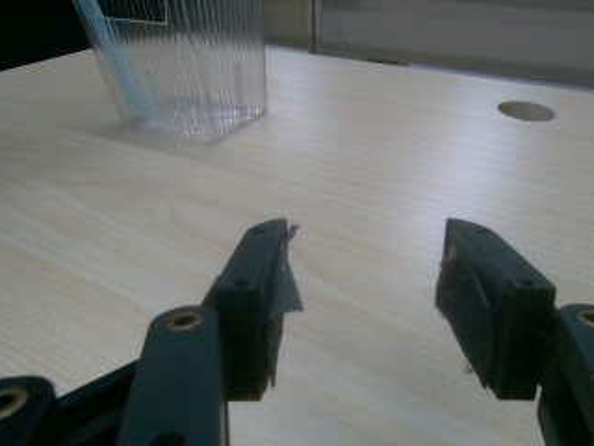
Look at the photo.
1. please estimate depth for pixel 340,162
Give it in millimeters. Tell me briefly.
285 mm, roughly.
2. Using depth, how far is pixel 303,64 from pixel 299,151 in millimeters? Tell me briefly.
Estimated: 222 mm.
3. Along the viewing direction, how far away is the cup at 188,64 in millimeters? Tell me briefly.
Depth: 278 mm.
